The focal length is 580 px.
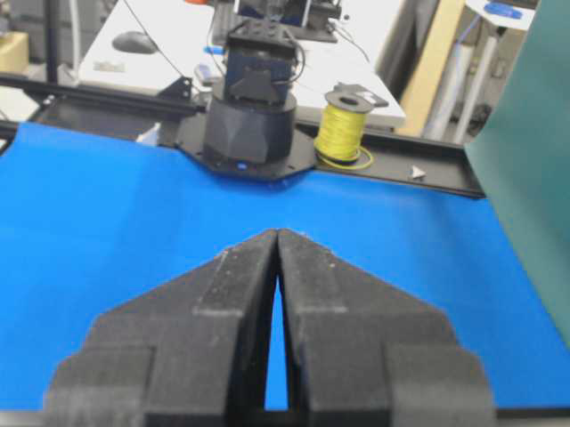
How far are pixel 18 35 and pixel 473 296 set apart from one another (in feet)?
10.027

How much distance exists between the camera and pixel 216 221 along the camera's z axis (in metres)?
0.675

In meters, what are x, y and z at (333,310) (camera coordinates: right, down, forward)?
(0.009, 0.015, 0.095)

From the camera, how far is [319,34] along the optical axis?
150.5cm

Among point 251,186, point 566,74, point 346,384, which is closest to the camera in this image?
point 346,384

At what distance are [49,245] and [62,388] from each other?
1.783 ft

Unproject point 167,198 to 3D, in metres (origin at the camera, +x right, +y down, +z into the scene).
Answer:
(-0.137, -0.028, 0.699)

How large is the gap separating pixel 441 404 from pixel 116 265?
53.1cm

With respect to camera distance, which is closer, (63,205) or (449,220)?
(63,205)

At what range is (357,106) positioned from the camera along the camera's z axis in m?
0.845

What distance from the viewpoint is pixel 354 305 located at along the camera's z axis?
10.1cm

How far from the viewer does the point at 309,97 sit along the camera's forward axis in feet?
3.609

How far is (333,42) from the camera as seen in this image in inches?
58.15

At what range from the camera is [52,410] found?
0.261ft

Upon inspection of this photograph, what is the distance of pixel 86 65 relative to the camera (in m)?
1.048

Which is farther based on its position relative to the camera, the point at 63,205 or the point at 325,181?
the point at 325,181

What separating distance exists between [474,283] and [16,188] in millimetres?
533
